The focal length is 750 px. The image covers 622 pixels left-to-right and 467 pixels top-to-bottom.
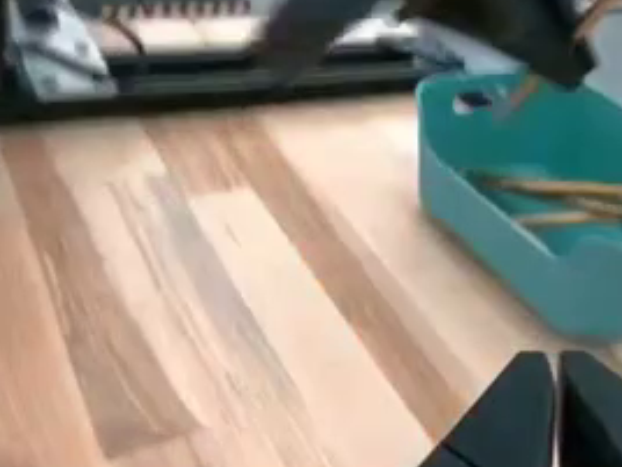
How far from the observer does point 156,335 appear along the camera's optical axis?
1.305ft

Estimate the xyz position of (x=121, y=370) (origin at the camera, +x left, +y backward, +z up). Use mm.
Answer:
(85, -376, -64)

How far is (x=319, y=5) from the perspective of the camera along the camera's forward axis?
0.242 m

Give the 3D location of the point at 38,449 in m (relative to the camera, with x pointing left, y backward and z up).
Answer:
(0.109, -0.337, -0.089)

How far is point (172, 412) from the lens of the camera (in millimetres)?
357

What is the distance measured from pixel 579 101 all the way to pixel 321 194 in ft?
0.653

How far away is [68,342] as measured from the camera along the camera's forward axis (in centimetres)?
39.0

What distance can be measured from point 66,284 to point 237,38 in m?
0.336

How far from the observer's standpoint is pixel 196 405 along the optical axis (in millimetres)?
360

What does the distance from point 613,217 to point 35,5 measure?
0.469m

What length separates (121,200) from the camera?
1.611 ft

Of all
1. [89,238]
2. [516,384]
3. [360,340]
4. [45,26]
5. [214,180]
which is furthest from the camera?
[45,26]

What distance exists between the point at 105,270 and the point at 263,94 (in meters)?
0.231

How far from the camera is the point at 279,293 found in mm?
430

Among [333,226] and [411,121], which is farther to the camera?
[411,121]

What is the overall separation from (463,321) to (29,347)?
0.713 ft

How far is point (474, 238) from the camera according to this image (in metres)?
0.458

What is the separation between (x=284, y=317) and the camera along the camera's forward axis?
41.5 centimetres

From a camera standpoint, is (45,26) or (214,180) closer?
(214,180)

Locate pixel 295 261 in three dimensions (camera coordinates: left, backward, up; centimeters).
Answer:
(0.7, -45.7, -1.7)

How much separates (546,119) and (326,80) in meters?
0.188

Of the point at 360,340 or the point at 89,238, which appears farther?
the point at 89,238

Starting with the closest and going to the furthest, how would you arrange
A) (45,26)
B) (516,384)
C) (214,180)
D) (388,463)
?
(516,384), (388,463), (214,180), (45,26)
